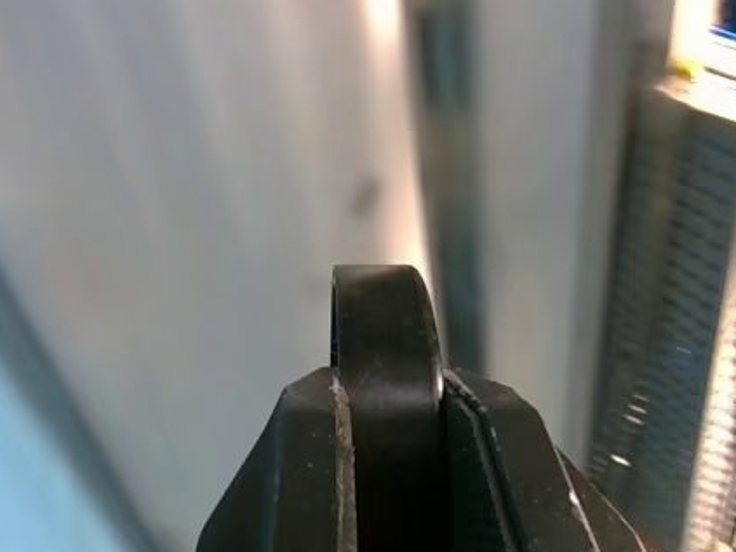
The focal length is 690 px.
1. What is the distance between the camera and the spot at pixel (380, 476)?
About 3.3 inches
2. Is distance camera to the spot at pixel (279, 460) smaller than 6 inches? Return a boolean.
True
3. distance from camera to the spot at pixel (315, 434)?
About 2.8 inches
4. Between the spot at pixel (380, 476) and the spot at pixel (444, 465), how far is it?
About 0.3 inches
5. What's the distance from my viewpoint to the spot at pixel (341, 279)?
About 4.2 inches
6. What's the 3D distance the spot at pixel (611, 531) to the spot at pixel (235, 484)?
About 1.5 inches
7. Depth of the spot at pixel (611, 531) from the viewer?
About 2.6 inches
